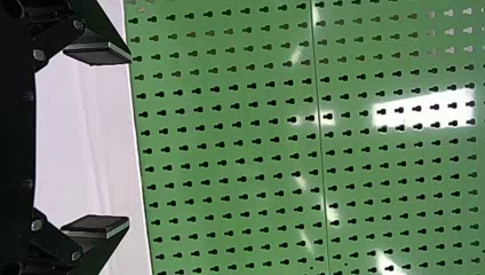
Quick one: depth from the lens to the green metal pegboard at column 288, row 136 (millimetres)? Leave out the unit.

704

